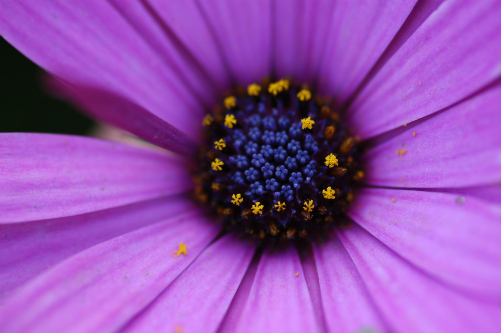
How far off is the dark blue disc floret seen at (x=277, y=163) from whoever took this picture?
~5 cm
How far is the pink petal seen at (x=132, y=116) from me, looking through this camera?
~5 cm
